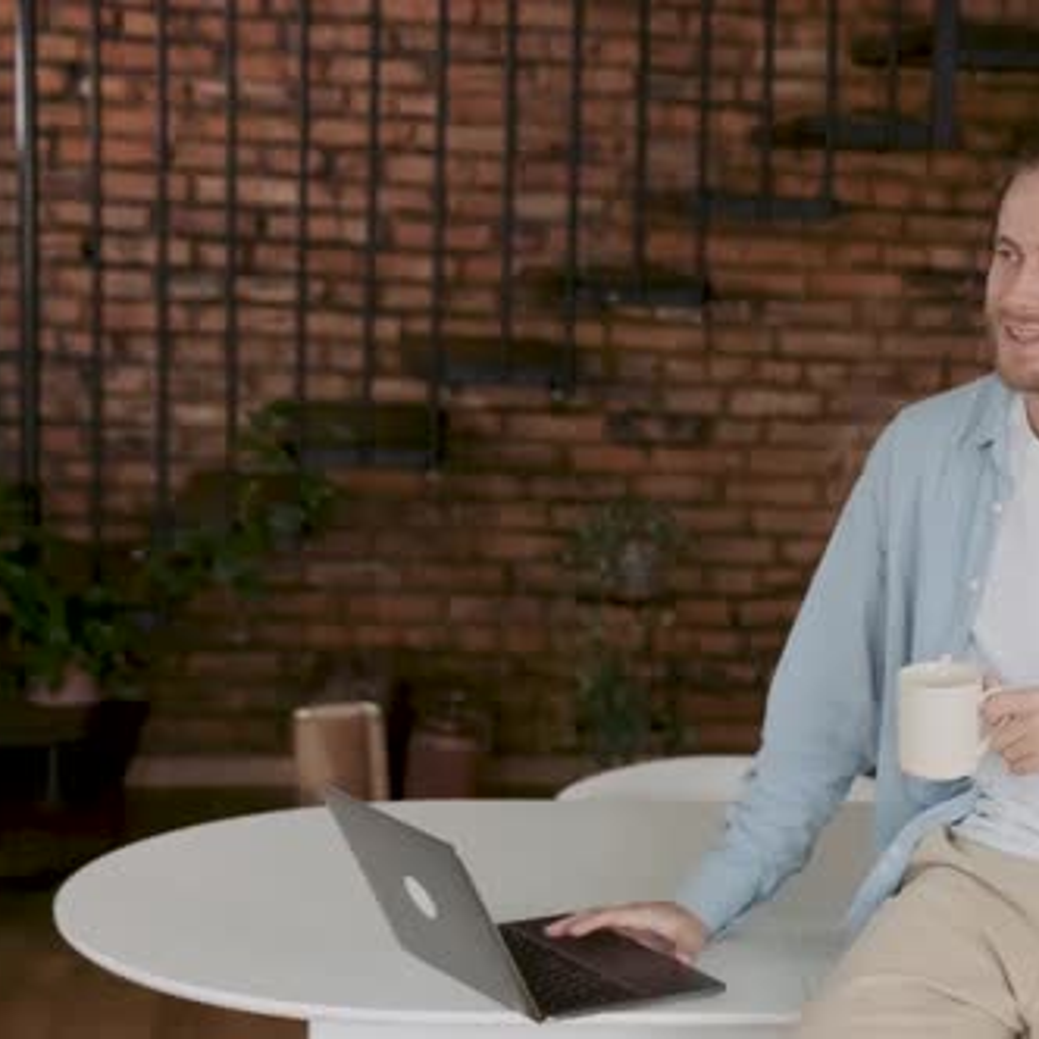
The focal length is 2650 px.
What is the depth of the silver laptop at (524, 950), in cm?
233.2
